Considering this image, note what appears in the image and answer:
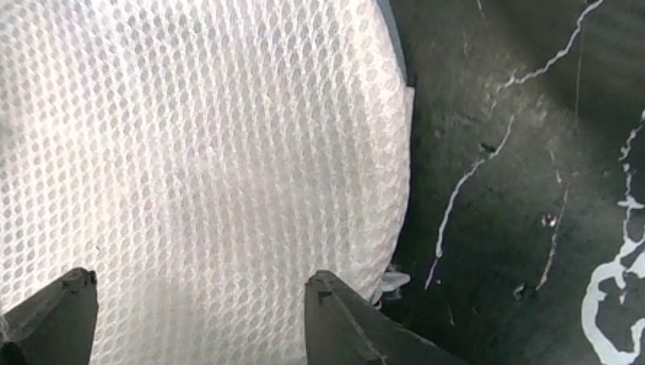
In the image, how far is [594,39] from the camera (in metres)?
0.18

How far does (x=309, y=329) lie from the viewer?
12.8 cm

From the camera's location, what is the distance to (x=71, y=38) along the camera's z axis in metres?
0.18

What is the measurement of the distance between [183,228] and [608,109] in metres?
0.12

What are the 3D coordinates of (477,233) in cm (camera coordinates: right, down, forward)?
(4.3, 1.5, 18.5)

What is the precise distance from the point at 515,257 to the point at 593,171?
3.0 centimetres

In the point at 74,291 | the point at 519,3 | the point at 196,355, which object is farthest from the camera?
the point at 519,3

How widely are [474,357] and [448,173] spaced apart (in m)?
0.05

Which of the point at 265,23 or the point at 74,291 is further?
the point at 265,23

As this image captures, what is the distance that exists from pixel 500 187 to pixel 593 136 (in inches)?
1.03

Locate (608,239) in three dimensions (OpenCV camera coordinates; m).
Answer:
(0.073, 0.015, 0.175)

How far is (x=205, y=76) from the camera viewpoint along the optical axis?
0.18m

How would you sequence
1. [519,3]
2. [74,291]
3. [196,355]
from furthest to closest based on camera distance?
[519,3] → [196,355] → [74,291]

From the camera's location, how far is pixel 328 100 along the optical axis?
15.9cm

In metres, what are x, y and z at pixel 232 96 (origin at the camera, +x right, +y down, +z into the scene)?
(-0.025, -0.024, 0.173)

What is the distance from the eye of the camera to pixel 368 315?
109 mm

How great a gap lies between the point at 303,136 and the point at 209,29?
42 mm

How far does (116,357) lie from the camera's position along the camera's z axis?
0.17 meters

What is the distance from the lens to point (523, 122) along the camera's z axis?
18.3 cm

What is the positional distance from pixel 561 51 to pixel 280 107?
77mm

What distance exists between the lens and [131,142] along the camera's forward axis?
0.18 meters

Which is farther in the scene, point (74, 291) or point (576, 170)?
point (576, 170)
